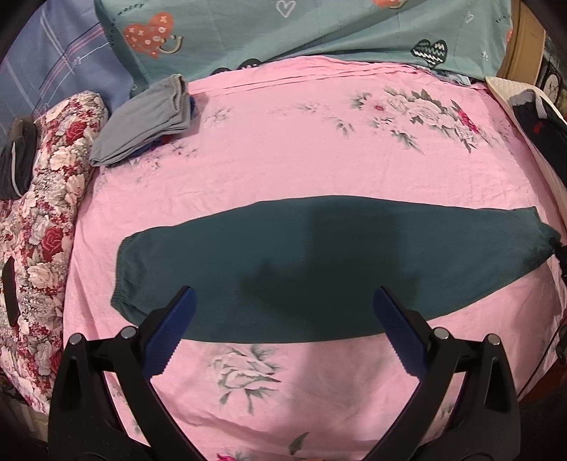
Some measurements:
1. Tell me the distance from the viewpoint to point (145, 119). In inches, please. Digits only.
12.5
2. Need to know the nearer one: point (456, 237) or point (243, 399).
point (243, 399)
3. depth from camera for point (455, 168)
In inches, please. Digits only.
10.8
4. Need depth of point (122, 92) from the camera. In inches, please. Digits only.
15.7
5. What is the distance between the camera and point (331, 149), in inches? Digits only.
12.4
